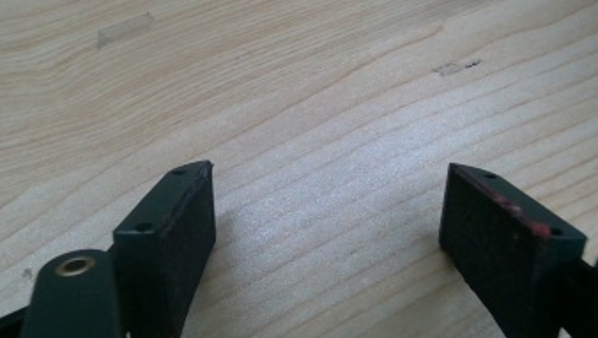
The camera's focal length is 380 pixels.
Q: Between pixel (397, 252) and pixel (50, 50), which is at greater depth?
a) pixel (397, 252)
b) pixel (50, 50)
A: b
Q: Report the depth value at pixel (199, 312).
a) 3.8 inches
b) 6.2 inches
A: a
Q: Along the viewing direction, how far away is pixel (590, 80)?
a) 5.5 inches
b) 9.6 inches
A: a
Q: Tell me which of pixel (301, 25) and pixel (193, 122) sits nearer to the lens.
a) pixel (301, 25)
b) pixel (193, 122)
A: b
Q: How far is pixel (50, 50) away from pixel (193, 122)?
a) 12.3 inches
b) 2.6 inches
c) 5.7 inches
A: b
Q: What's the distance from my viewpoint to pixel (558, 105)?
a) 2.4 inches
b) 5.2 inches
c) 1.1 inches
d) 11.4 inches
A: b
